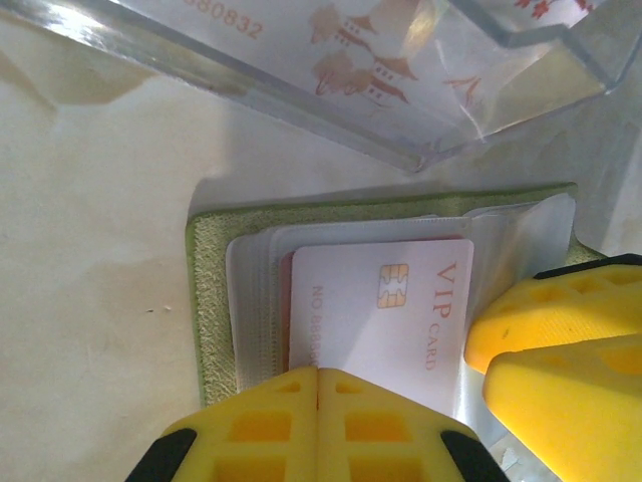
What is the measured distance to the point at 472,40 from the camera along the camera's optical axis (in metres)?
0.07

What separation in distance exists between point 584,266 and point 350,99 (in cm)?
10.7

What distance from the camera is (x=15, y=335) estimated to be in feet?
0.22

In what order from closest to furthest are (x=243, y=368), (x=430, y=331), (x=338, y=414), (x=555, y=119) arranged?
1. (x=338, y=414)
2. (x=243, y=368)
3. (x=430, y=331)
4. (x=555, y=119)

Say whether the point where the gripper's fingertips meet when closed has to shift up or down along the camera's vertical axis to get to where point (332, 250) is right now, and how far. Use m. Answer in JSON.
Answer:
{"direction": "up", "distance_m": 0.033}

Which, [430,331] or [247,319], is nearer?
[247,319]

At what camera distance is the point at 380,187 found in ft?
0.35

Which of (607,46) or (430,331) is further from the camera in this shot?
(430,331)

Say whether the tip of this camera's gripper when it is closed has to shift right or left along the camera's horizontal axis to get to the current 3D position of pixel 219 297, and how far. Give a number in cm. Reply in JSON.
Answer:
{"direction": "left", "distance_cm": 2.2}

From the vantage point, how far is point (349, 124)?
9.2cm

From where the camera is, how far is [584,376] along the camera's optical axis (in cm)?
8.5

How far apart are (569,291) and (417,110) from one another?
81 mm

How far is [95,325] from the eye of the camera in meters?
0.07

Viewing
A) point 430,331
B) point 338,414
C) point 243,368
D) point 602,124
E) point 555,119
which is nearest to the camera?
point 338,414

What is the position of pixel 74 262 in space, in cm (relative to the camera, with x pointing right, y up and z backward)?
(-4.3, -0.3, -7.1)

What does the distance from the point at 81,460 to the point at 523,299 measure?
0.13m

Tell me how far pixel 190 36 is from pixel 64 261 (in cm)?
4.5

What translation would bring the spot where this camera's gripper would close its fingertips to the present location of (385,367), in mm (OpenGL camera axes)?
(19, 1, -14)

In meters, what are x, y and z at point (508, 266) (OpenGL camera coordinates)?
(0.069, -0.008, -0.139)

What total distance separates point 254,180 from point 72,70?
1.49 inches

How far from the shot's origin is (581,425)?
3.29 inches

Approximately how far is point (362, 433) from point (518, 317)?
0.07 m

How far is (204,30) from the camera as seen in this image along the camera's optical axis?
0.07 meters

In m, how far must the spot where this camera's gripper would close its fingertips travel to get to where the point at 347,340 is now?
0.01

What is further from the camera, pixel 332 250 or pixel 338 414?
pixel 332 250

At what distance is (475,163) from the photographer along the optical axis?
12.7 centimetres

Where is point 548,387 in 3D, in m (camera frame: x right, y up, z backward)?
(0.053, -0.032, -0.089)
